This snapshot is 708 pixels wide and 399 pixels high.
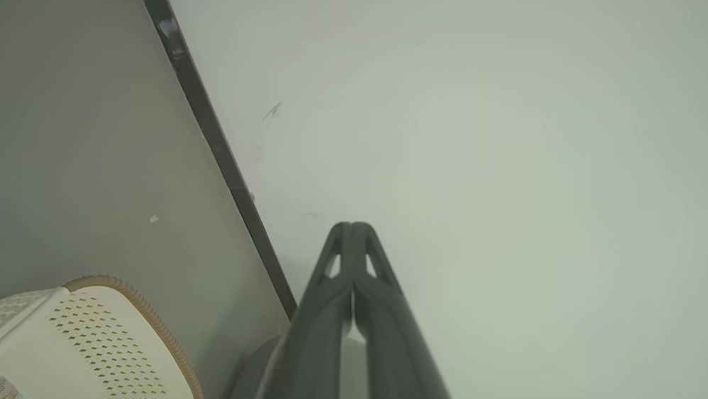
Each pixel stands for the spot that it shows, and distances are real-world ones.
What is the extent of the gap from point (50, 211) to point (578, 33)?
0.816 meters

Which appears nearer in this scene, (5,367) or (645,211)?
(5,367)

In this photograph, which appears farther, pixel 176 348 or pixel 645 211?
pixel 645 211

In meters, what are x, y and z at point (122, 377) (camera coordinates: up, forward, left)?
(-0.229, 0.446, 0.297)

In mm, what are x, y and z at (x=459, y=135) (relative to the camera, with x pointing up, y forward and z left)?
(126, 676, -205)

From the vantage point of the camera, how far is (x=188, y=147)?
69.9cm

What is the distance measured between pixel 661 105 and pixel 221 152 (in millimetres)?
856

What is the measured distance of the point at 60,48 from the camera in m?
0.459

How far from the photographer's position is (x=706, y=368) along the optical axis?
0.859 meters

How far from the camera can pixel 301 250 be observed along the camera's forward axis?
89.6 cm

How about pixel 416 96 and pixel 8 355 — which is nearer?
pixel 8 355

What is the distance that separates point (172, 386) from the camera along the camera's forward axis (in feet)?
1.463

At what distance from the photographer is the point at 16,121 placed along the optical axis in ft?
1.314

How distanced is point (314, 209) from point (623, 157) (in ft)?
2.096

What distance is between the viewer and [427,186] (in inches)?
29.37

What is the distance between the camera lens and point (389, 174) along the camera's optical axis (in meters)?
0.746

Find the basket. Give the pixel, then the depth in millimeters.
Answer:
(81, 370), 432 millimeters

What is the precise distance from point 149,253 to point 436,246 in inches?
23.19
